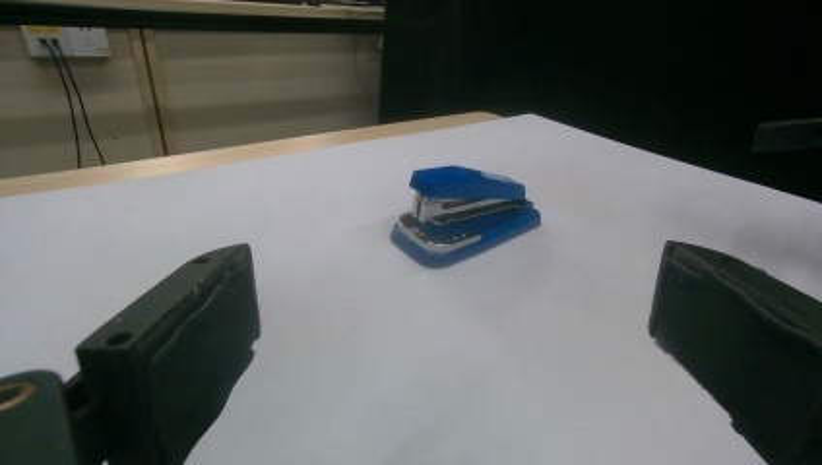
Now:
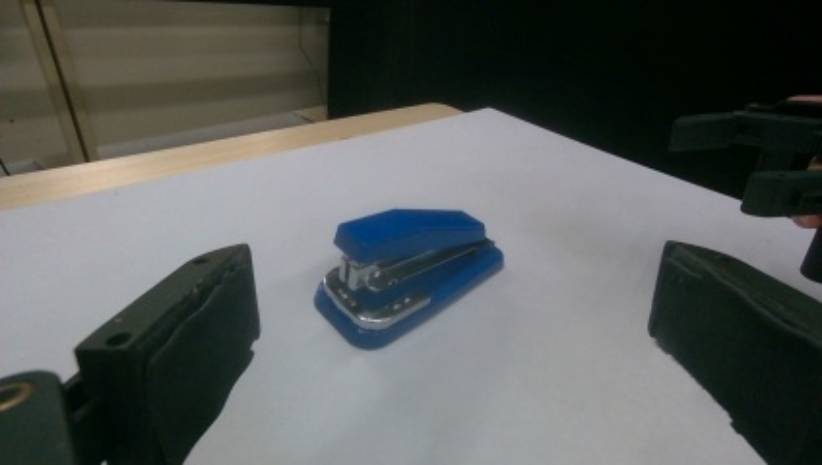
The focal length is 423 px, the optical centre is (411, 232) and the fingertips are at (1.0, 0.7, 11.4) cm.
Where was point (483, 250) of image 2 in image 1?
[523, 209]
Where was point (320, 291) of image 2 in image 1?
[395, 230]
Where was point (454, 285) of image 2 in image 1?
[500, 231]
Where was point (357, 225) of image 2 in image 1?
[427, 171]
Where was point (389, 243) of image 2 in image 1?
[451, 185]
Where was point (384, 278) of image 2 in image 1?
[445, 217]
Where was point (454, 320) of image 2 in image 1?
[500, 256]
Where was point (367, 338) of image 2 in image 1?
[432, 259]
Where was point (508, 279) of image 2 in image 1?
[545, 233]
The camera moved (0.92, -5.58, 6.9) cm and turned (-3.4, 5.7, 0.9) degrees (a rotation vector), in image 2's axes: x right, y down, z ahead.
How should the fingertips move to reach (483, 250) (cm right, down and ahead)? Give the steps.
In image 1: (523, 209)
Lens distortion: small
Corrected for the turn = (523, 209) rotated by (3.4, -5.7, -0.9) degrees = (479, 183)
Disparity in y = 183 − 250 = -67 px
Pixels from centre = 183 − 232 = -49 px
Depth = (focal length × move down − pixels from centre × move ahead) ÷ disparity = (423 × (-5.58) − (-49) × 6.9) ÷ (-67) = (-2360.34 − (-338.1)) ÷ (-67) = -2022.24 ÷ (-67) = 30.2 cm
Right of the camera = (x − centre x) × depth ÷ focal length = (483 − 411) × 30.2 ÷ 423 = 5.1 cm
Down from the camera = (y − centre y) × depth ÷ focal length = (250 − 232) × 30.2 ÷ 423 = 1.3 cm
From the fingertips = (right, down, depth) − fingertips = (5.1, 1.3, 30.2) − (1.0, 0.7, 11.4) = (4.1, 0.6, 18.8) cm
Between the fingers? no
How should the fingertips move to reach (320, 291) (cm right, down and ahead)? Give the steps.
In image 1: (395, 230)
Lens distortion: small
Corrected for the turn = (395, 230) rotated by (3.4, -5.7, -0.9) degrees = (352, 205)
Disparity in y = 205 − 291 = -86 px
Pixels from centre = 205 − 232 = -27 px
Depth = (focal length × move down − pixels from centre × move ahead) ÷ disparity = (423 × (-5.58) − (-27) × 6.9) ÷ (-86) = (-2360.34 − (-186.3)) ÷ (-86) = -2174.04 ÷ (-86) = 25.3 cm
Right of the camera = (x − centre x) × depth ÷ focal length = (320 − 411) × 25.3 ÷ 423 = -5.4 cm
Down from the camera = (y − centre y) × depth ÷ focal length = (291 − 232) × 25.3 ÷ 423 = 3.5 cm
From the fingertips = (right, down, depth) − fingertips = (-5.4, 3.5, 25.3) − (1.0, 0.7, 11.4) = (-6.4, 2.8, 13.9) cm
Between the fingers? no
